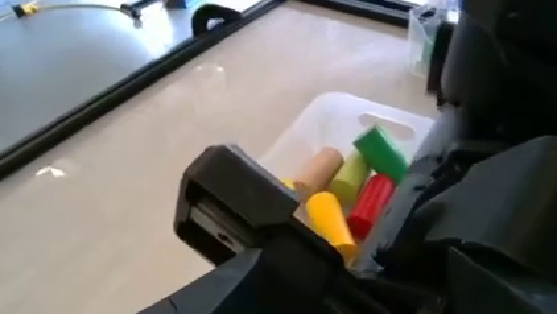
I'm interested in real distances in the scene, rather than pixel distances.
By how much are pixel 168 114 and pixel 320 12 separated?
36.8 cm

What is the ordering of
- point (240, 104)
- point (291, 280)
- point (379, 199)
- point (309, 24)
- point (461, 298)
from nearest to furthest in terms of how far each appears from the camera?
point (461, 298), point (291, 280), point (379, 199), point (240, 104), point (309, 24)

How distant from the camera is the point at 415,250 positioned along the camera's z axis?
0.412 feet

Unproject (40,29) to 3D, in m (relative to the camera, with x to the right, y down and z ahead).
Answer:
(-1.442, -0.768, 2.731)

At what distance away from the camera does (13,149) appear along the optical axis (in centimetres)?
47.7

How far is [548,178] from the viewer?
0.092 m

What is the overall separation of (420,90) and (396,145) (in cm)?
20.8

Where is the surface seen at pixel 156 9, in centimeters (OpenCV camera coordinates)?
(-79.9, -96.4, 293.8)

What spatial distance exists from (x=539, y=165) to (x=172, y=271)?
0.329 meters

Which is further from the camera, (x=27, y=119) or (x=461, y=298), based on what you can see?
(x=27, y=119)

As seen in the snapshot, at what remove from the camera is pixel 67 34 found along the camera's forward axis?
2686 millimetres

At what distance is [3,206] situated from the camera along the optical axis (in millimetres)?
433

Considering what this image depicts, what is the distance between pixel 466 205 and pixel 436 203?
0.018 meters

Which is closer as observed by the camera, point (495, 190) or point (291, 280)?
point (495, 190)

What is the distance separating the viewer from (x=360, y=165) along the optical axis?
16.22 inches

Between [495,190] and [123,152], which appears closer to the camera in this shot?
[495,190]

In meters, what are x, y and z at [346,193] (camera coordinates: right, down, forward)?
(0.064, 0.034, 0.395)

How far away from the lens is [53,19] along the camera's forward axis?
2.839m

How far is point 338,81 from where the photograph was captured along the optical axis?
0.600 meters

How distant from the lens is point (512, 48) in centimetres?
12.9

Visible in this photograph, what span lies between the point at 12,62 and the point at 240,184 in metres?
2.782

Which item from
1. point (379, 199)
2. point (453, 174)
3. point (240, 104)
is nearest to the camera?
point (453, 174)

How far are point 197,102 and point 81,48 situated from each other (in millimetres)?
2310
